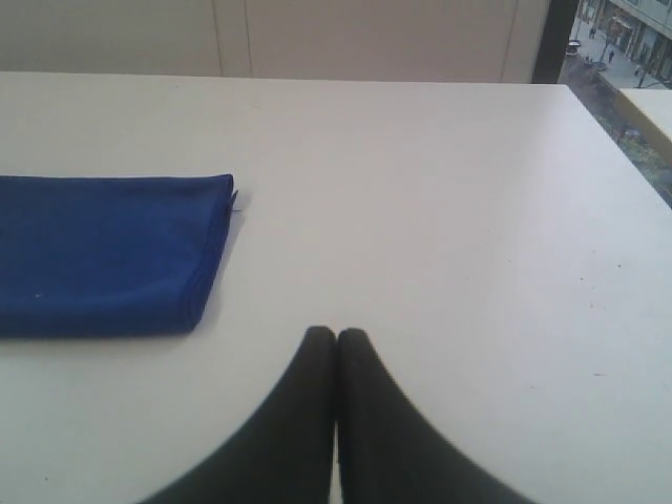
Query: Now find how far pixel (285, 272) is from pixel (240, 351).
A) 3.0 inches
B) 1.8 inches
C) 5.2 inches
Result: A)
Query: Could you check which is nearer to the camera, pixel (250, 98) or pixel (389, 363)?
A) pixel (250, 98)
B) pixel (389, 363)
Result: B)
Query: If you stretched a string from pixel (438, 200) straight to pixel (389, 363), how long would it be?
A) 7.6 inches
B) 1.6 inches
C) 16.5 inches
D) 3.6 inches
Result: A)
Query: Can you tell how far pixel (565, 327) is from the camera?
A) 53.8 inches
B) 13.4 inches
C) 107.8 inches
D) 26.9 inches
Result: B)
